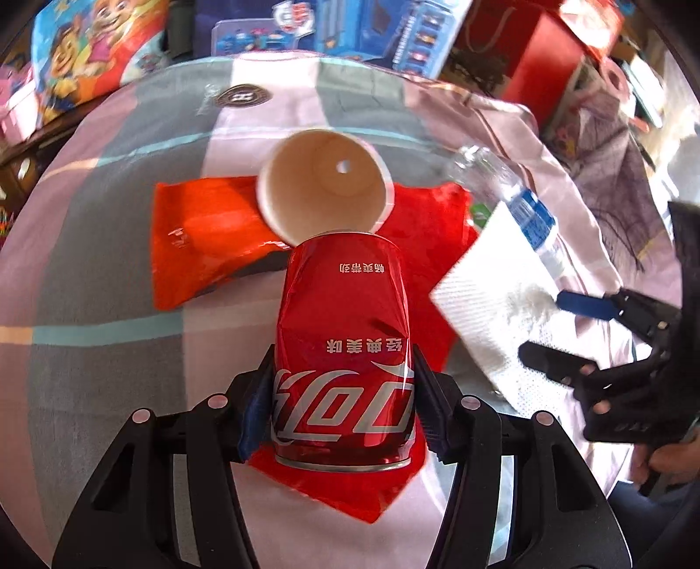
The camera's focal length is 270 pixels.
* **the paper cup near (324, 180) depth (from camera):** 13.9cm.
* **the white paper towel near (497, 297) depth (from camera):** 14.3cm.
* **the red can near (344, 413) depth (from camera):** 8.1cm.
* **object width the red can near (344, 413):** 4.9cm.
